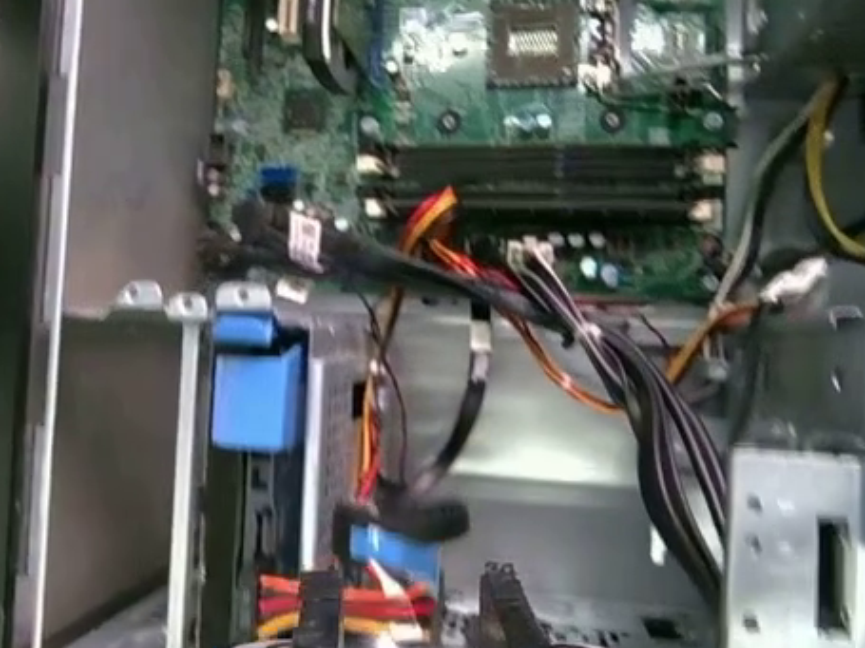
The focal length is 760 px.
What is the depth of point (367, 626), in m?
0.221
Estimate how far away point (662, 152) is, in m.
0.332
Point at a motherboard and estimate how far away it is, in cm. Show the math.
Location: (489, 18)
Edge pixels: (222, 33), (728, 71)
Span in the image = √((728 − 222)² + (71 − 33)²) = 507 px
True span ≈ 24.0 cm
Distance from the camera = focal length × true span / span in the image = 760 × 24.0 / 507 = 36.0 cm
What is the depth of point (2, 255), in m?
0.225
